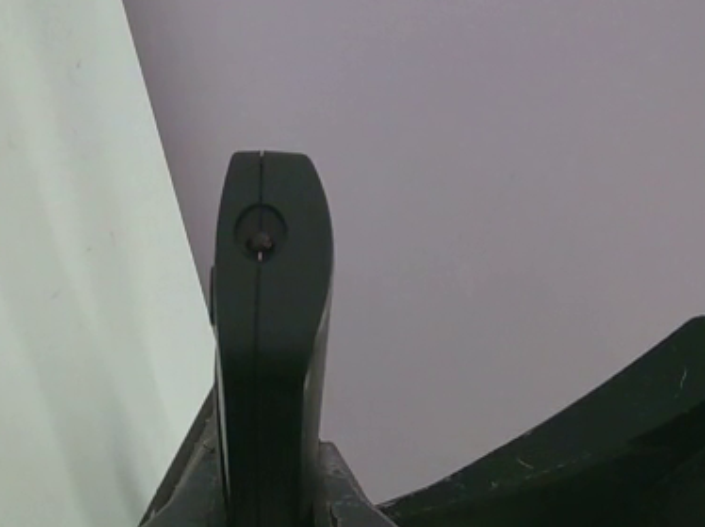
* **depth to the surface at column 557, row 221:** 28.5 inches.
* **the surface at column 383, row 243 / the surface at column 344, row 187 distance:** 2.7 inches.
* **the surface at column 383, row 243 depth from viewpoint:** 29.0 inches.
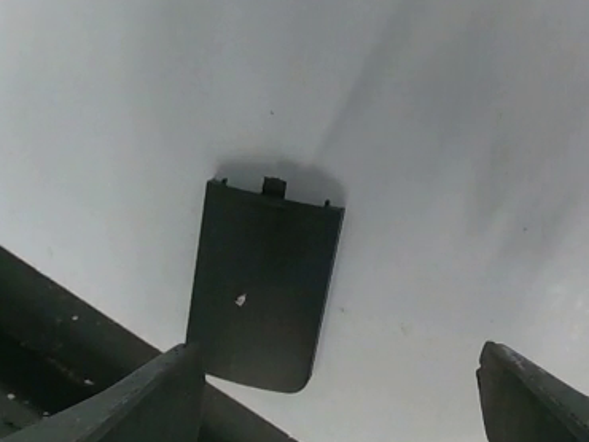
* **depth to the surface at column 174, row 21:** 6.8 inches.
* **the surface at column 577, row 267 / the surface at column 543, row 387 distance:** 2.5 inches.
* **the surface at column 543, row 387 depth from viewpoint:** 4.2 inches.
